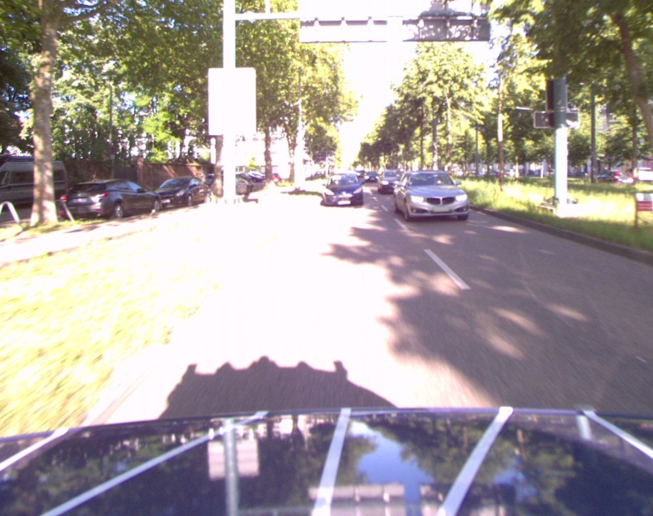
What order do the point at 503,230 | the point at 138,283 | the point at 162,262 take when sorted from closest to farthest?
1. the point at 138,283
2. the point at 162,262
3. the point at 503,230

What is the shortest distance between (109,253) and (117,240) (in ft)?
7.06

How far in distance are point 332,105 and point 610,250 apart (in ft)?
137

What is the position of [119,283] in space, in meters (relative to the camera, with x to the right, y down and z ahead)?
(-2.83, 0.29, 6.82)

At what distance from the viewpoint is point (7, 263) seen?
8374 millimetres

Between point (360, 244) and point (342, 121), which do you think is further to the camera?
point (342, 121)

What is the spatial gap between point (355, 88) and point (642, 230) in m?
49.7

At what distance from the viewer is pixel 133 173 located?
128 feet

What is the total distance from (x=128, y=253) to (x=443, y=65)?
21.6m

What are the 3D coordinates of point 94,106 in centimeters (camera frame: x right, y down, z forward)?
(-2550, -1680, 5135)

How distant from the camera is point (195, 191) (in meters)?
22.0

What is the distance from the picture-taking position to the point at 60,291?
622cm

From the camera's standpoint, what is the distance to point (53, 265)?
25.5 feet

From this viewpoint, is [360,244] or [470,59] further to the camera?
[470,59]

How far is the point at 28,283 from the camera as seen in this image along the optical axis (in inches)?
265

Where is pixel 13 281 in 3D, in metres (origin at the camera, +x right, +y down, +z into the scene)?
(-4.30, 0.26, 6.90)

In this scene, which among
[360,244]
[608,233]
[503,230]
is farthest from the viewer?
[503,230]

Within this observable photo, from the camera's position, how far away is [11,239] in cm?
1217

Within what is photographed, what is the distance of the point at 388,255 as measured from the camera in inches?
366

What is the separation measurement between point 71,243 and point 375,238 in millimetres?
6739

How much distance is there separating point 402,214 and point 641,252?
25.6ft

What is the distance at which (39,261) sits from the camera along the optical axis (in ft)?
24.7

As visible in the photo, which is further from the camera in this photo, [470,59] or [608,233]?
[470,59]
